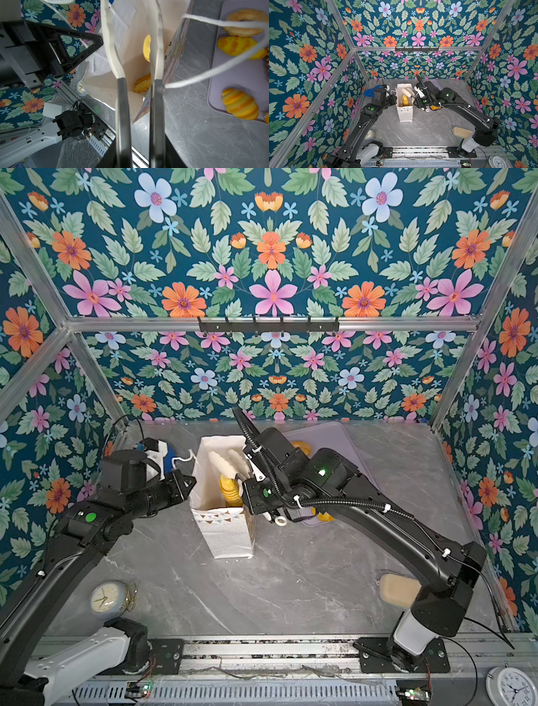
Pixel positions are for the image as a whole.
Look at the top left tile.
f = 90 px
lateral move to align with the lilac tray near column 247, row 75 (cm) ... 34 to the right
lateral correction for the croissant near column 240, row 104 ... right
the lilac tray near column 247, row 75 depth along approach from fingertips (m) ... 0.21
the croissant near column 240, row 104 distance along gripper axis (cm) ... 14
